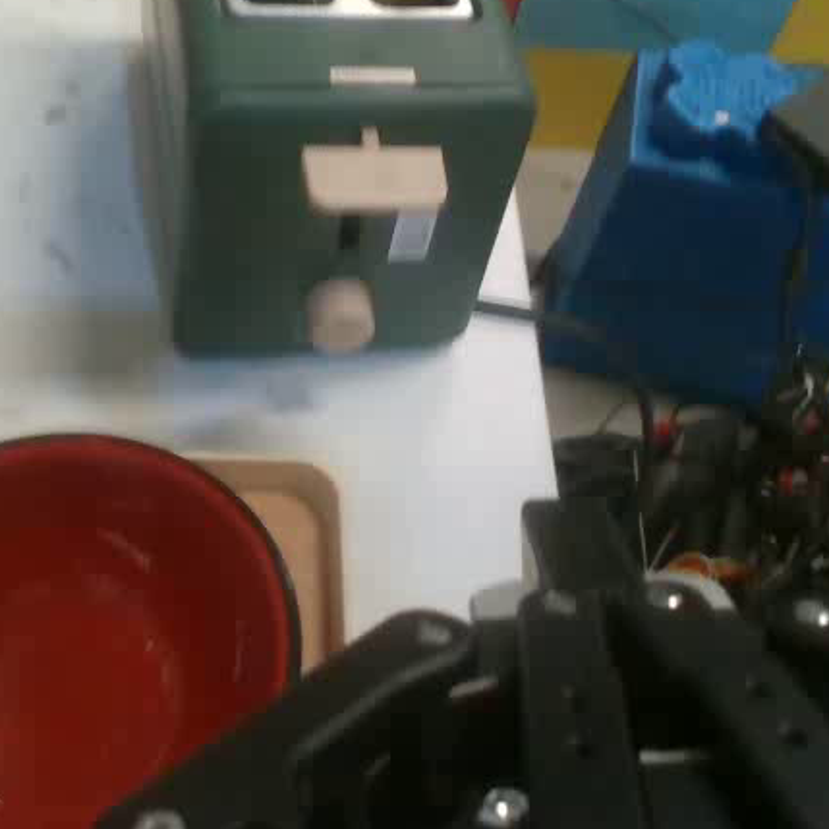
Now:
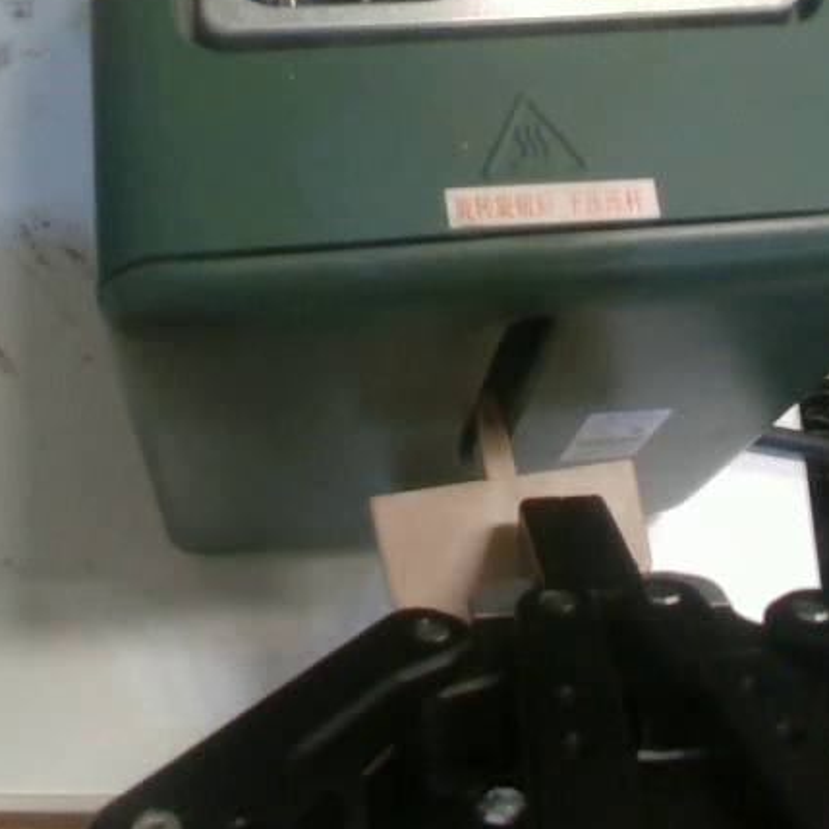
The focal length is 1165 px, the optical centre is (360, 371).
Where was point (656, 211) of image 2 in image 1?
[413, 79]
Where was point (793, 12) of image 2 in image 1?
[471, 19]
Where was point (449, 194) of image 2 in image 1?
[332, 67]
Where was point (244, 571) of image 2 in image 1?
[216, 372]
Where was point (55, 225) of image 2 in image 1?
[97, 198]
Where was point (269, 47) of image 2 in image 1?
[256, 19]
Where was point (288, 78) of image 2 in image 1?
[265, 29]
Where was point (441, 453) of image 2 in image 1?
[330, 246]
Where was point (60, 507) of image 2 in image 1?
[107, 338]
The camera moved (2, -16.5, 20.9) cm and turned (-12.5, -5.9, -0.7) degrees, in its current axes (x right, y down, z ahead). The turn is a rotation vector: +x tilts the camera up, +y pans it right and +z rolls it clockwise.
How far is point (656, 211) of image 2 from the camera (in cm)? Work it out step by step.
Same point in image 1: (413, 79)
Lens distortion: small
Without the rotation = (413, 79) rotated by (12.5, 5.9, 0.7) degrees = (550, -215)
Shift in y = -215 - 211 = -426 px
Pixels from centre = -215 - 371 = -586 px
Depth = (focal length · move down - pixels from centre · move ahead) / shift = (1165 · (-16.5) - (-586) · 20.9) / (-426) = (-19222.5 - (-12247.4)) / (-426) = -6975.1 / (-426) = 16.4 cm
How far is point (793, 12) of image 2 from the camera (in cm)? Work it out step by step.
Same point in image 1: (471, 19)
Lens distortion: small
Without the rotation = (471, 19) rotated by (12.5, 5.9, 0.7) degrees = (618, -290)
Shift in y = -290 - 12 = -302 px
Pixels from centre = -290 - 371 = -661 px
Depth = (focal length · move down - pixels from centre · move ahead) / shift = (1165 · (-16.5) - (-661) · 20.9) / (-302) = (-19222.5 - (-13814.9)) / (-302) = -5407.6 / (-302) = 17.9 cm
